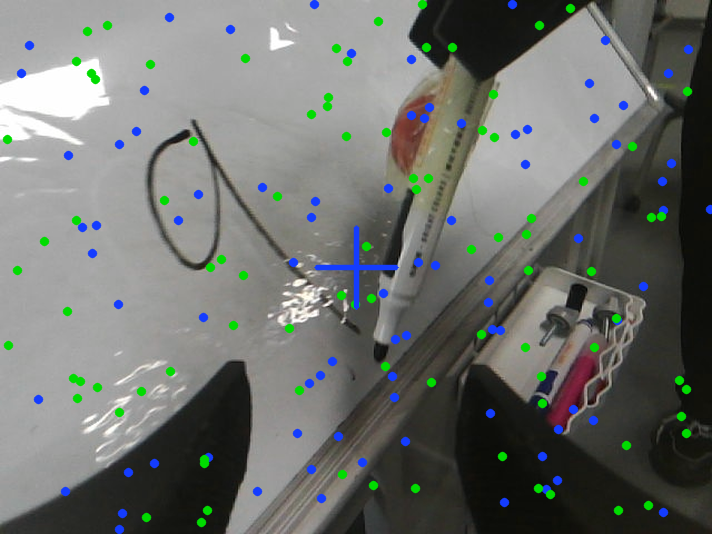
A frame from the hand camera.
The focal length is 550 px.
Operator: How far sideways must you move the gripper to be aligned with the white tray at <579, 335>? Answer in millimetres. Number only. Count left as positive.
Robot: -206
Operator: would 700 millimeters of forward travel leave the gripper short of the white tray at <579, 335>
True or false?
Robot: False.
